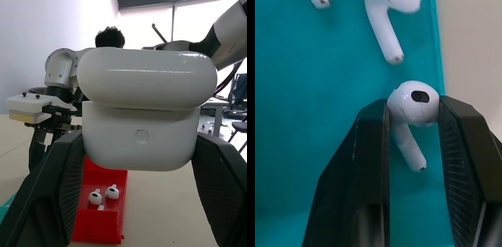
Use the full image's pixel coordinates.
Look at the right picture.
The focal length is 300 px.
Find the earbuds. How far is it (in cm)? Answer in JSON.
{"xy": [412, 105], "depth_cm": 9.7}
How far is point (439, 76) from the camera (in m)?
0.116
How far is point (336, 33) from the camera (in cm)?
10.8
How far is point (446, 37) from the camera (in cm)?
11.9
